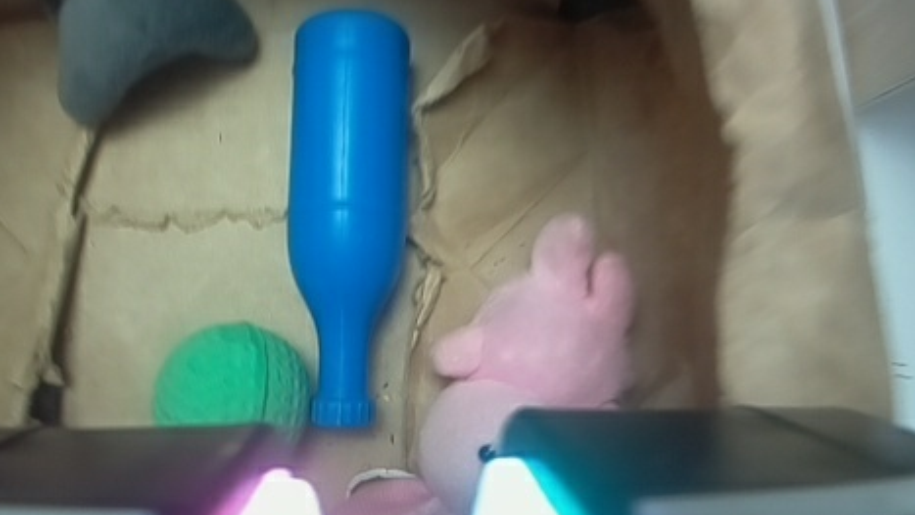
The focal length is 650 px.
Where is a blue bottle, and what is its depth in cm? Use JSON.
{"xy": [349, 118], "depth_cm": 18.5}
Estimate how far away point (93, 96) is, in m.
0.189
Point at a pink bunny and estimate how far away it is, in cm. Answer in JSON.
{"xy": [545, 339], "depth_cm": 17.5}
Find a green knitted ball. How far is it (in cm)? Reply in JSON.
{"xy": [236, 373], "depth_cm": 16.8}
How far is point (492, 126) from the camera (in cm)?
20.3
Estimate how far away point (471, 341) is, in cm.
18.3
